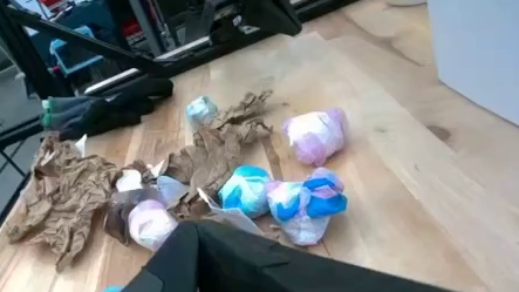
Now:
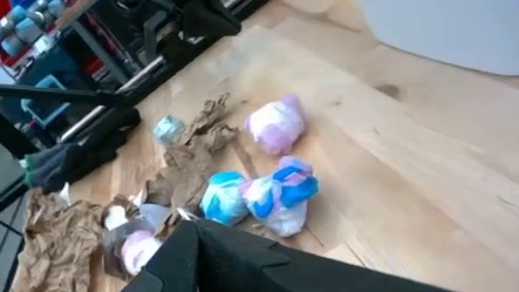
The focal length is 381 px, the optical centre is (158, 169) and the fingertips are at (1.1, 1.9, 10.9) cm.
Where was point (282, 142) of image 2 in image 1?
[318, 153]
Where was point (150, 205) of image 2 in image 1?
[168, 178]
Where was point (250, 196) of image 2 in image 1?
[275, 196]
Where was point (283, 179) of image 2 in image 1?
[314, 189]
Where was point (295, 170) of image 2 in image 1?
[328, 184]
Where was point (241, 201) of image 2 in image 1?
[265, 198]
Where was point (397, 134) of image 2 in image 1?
[438, 177]
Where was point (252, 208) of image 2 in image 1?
[274, 208]
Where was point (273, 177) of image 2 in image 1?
[303, 184]
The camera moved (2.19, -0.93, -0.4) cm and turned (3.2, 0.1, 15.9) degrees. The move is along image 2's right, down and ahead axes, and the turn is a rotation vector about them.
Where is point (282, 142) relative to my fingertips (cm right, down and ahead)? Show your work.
In image 1: (318, 153)
Lens distortion: small
With the camera's turn undone = (318, 153) rotated by (-3.2, -0.1, -15.9) degrees = (309, 131)
Parallax in x = 309 − 282 = 27 px
Pixels from centre = 309 − 158 = 151 px
Depth = (focal length × move right − pixels from centre × move ahead) ÷ parallax = (381 × 2.19 − 151 × (-0.4)) ÷ 27 = (834.39 − (-60.4)) ÷ 27 = 894.79 ÷ 27 = 33.1 cm
Right of the camera = (x − centre x) × depth ÷ focal length = (282 − 158) × 33.1 ÷ 381 = 10.8 cm
Down from the camera = (y − centre y) × depth ÷ focal length = (142 − 169) × 33.1 ÷ 381 = -2.3 cm
Offset = (right, down, depth) − fingertips = (10.8, -2.3, 33.1) − (1.1, 1.9, 10.9) = (9.7, -4.2, 22.2) cm
Between the fingers? no
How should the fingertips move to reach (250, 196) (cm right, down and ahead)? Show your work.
In image 1: (275, 196)
Lens distortion: small
With the camera's turn undone = (275, 196) rotated by (-3.2, -0.1, -15.9) degrees = (281, 184)
Parallax in x = 281 − 250 = 31 px
Pixels from centre = 281 − 158 = 123 px
Depth = (focal length × move right − pixels from centre × move ahead) ÷ parallax = (381 × 2.19 − 123 × (-0.4)) ÷ 31 = (834.39 − (-49.2)) ÷ 31 = 883.59 ÷ 31 = 28.5 cm
Right of the camera = (x − centre x) × depth ÷ focal length = (250 − 158) × 28.5 ÷ 381 = 6.9 cm
Down from the camera = (y − centre y) × depth ÷ focal length = (196 − 169) × 28.5 ÷ 381 = 2.0 cm
Offset = (right, down, depth) − fingertips = (6.9, 2.0, 28.5) − (1.1, 1.9, 10.9) = (5.8, 0.1, 17.6) cm
Between the fingers? no
